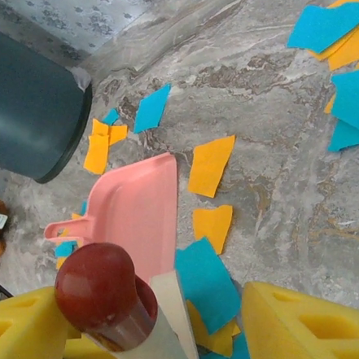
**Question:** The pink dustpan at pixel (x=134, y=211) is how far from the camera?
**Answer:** 37.8 centimeters

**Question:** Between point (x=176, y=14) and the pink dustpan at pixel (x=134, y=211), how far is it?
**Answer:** 29.2 centimeters

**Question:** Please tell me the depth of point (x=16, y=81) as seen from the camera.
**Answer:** 47.7 centimeters

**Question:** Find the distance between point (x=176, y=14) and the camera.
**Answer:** 45.8 centimeters

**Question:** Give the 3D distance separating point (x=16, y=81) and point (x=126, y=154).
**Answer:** 22.4 centimeters

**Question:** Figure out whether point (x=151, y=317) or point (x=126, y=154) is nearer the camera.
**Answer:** Point (x=151, y=317)

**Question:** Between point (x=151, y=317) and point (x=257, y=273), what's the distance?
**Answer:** 18.0 centimeters

